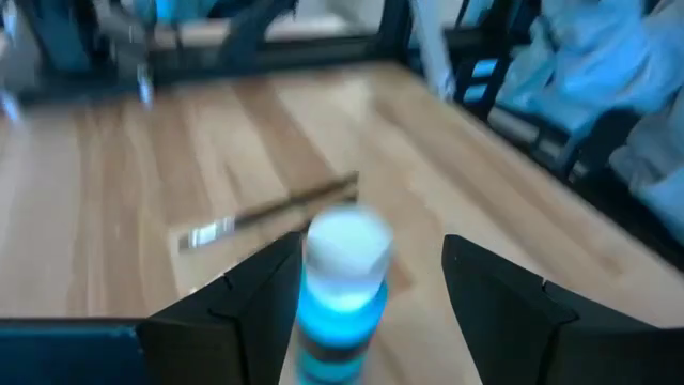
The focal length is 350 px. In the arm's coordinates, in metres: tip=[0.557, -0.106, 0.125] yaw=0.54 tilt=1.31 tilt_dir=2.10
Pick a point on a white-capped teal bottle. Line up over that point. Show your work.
White-capped teal bottle: pixel (345, 330)
Going straight down, the gripper lands at: (371, 289)
Gap right in the image ≈ -0.009 m
Gap up in the image ≈ -0.012 m
Image right, in the arm's axes = (cos(yaw), sin(yaw)) = (cos(0.54), sin(0.54)) = (0.858, 0.514)
Image up, in the arm's axes = (-sin(yaw), cos(yaw)) = (-0.514, 0.858)
Move = gap right × image right + gap up × image up = -0.009 × (0.858, 0.514) + (-0.012) × (-0.514, 0.858) = (-0.002, -0.015) m
Goal = tip + move = (0.557, -0.106) + (-0.002, -0.015) = (0.555, -0.121) m
Length of the move = √((-0.002)² + (-0.015)²) = 0.015 m
Lined up before the move (within 0.02 m)? 0.015 < 0.02, so yes
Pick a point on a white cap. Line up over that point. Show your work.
White cap: pixel (347, 256)
Going straight down, the gripper lands at: (371, 289)
Gap right in the image ≈ -0.009 m
Gap up in the image ≈ -0.012 m, after correcting for the viewing angle (in raw pixels, the point is above the landing spot)
Image right, in the arm's axes = (cos(yaw), sin(yaw)) = (cos(0.54), sin(0.54)) = (0.858, 0.514)
Image up, in the arm's axes = (-sin(yaw), cos(yaw)) = (-0.514, 0.858)
Move = gap right × image right + gap up × image up = -0.009 × (0.858, 0.514) + (-0.012) × (-0.514, 0.858) = (-0.002, -0.015) m
Goal = tip + move = (0.557, -0.106) + (-0.002, -0.015) = (0.555, -0.121) m
Length of the move = √((-0.002)² + (-0.015)²) = 0.015 m
Lined up before the move (within 0.02 m)? 0.015 < 0.02, so yes
